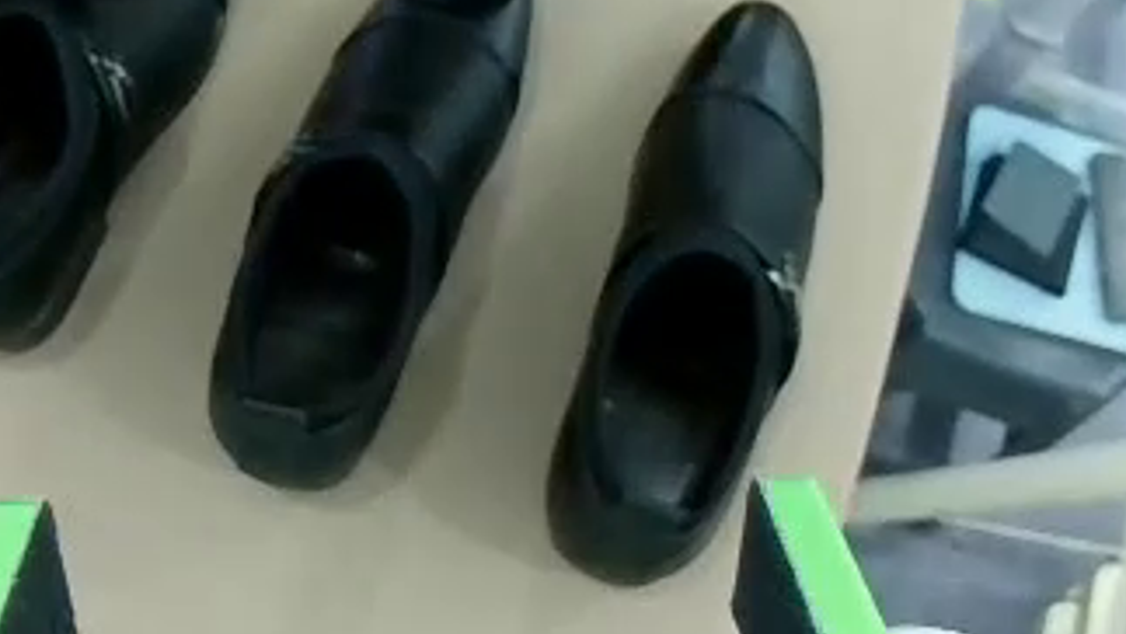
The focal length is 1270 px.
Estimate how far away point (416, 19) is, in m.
0.545
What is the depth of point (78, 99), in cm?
50.1
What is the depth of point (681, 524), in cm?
43.2
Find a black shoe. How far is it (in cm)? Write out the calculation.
Location: (357, 221)
Edge pixels: (284, 163), (456, 239)
Size in the image = sqrt((456 - 284)**2 + (239 - 163)**2) = 188 px
Physical size ~ 7.3 cm
Distance from the camera = focal length * physical size / size in the image = 1270 * 7.3 / 188 = 49.3 cm
